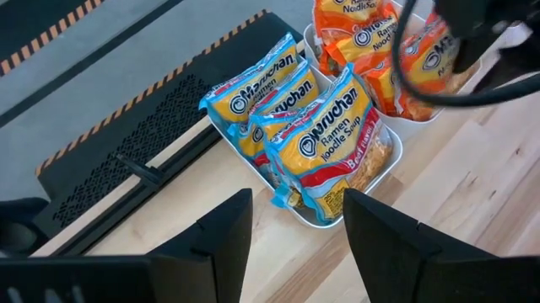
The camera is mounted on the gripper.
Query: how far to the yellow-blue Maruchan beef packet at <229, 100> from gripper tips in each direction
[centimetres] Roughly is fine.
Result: 6 centimetres to the left, 1 centimetre up and 20 centimetres forward.
